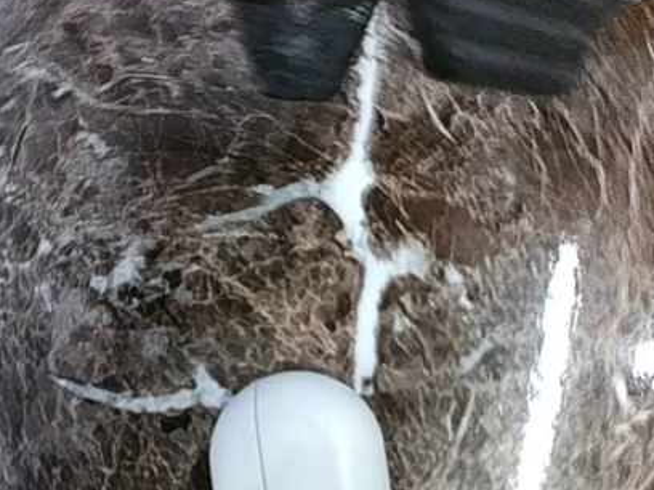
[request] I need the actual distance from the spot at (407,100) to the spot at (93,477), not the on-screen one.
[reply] The distance is about 14.2cm.
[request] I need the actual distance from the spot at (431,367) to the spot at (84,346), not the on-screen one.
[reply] The distance is about 9.6cm.
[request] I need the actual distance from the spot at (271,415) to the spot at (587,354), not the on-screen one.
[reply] The distance is about 8.5cm.
